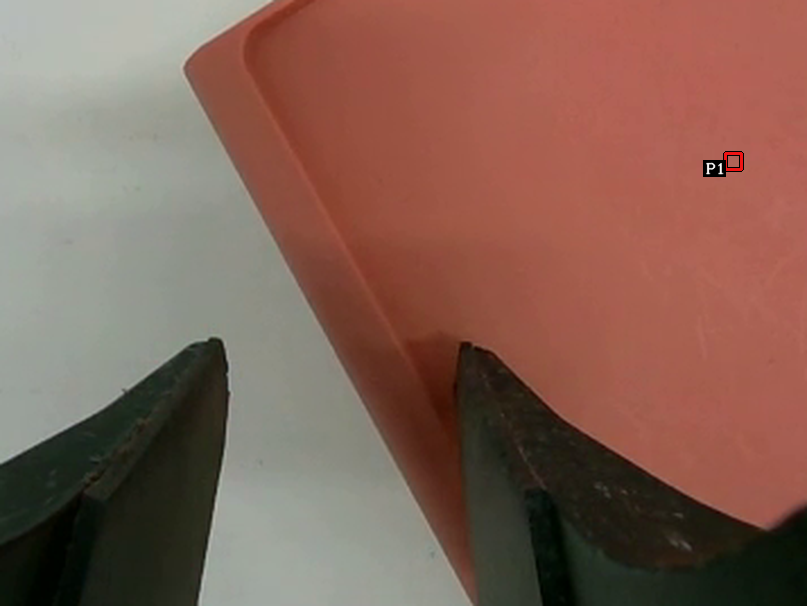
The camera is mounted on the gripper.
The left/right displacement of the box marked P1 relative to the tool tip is 2.6 inches right.
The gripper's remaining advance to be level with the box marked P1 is 1.0 inches.
